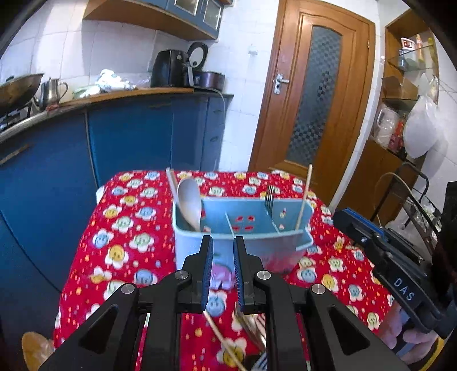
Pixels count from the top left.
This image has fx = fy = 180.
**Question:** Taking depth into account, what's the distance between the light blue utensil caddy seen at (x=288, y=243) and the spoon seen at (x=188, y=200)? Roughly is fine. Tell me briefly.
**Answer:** They're about 0.13 m apart.

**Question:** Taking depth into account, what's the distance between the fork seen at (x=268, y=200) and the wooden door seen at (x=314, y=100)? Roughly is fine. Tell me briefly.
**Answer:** They're about 1.34 m apart.

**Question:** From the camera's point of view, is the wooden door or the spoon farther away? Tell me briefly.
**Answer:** The farther one is the wooden door.

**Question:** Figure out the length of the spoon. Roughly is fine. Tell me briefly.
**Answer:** Maybe 0.05 m.

